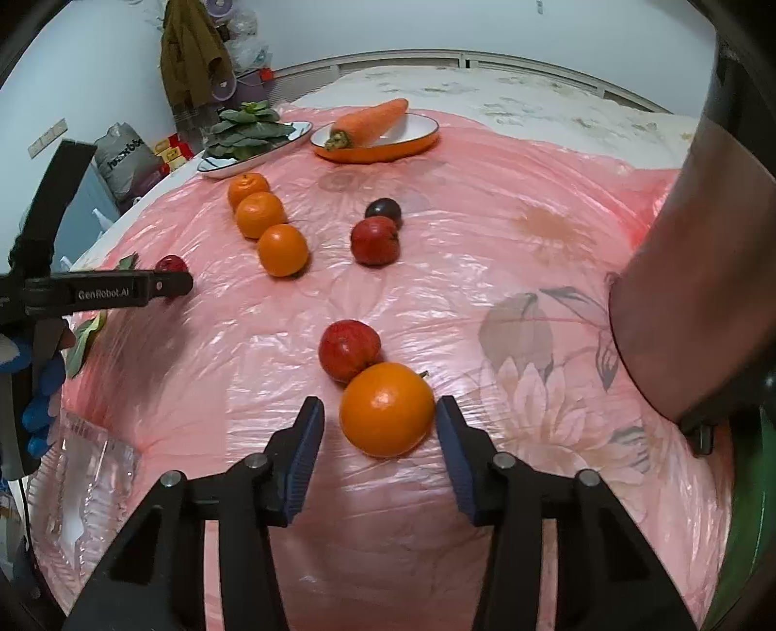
If someone said the dark fruit @ (383, 207) is nearer the camera than the orange @ (386, 406), would they be right or wrong? -> Wrong.
Stretching a string straight from the camera to each, which of the orange @ (386, 406) or the dark fruit @ (383, 207) needs less string? -> The orange.
